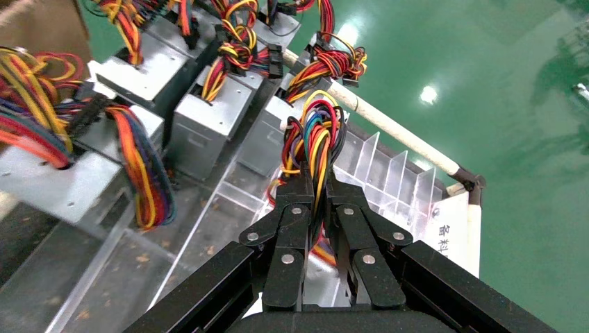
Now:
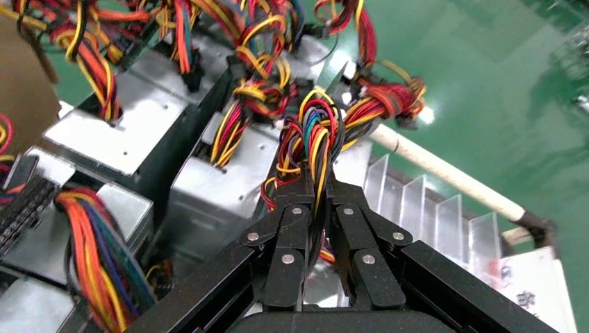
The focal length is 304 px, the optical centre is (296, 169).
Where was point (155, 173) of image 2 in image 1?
[165, 103]
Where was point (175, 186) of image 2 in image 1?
[177, 112]
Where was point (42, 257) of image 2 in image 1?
[100, 141]
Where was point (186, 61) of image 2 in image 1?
[187, 27]
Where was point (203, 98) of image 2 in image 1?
[199, 55]
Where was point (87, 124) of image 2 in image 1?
[121, 66]
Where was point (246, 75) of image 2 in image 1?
[228, 39]
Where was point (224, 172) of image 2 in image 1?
[211, 105]
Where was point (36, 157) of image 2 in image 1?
[93, 84]
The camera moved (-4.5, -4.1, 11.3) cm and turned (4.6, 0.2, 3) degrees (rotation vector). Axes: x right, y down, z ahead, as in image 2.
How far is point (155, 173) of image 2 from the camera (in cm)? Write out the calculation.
In image 1: (165, 103)
Lens distortion: small
Corrected for the turn = (165, 103) rotated by (-4.6, -0.2, -3) degrees = (163, 135)
Shift in y = 135 - 173 = -38 px
Pixels from centre = 135 - 169 = -34 px
Depth = (focal length * move down - pixels from centre * move ahead) / shift = (304 * (-4.1) - (-34) * 11.3) / (-38) = (-1246.4 - (-384.2)) / (-38) = -862.2 / (-38) = 22.7 cm
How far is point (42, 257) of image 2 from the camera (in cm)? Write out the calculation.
In image 1: (100, 141)
Lens distortion: small
Corrected for the turn = (100, 141) rotated by (-4.6, -0.2, -3) degrees = (98, 176)
Shift in y = 176 - 257 = -81 px
Pixels from centre = 176 - 169 = 7 px
Depth = (focal length * move down - pixels from centre * move ahead) / shift = (304 * (-4.1) - 7 * 11.3) / (-81) = (-1246.4 - 79.1) / (-81) = -1325.5 / (-81) = 16.4 cm
